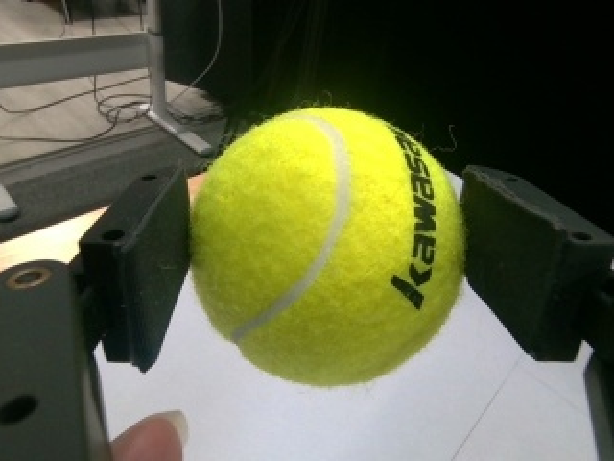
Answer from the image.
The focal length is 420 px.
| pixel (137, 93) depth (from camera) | 222 cm |
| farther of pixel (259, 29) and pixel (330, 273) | Pixel (259, 29) |
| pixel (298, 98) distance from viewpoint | 161 cm |
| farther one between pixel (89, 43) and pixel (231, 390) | Pixel (89, 43) |
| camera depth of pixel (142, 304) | 7 cm |
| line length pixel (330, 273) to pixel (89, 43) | 186 cm |
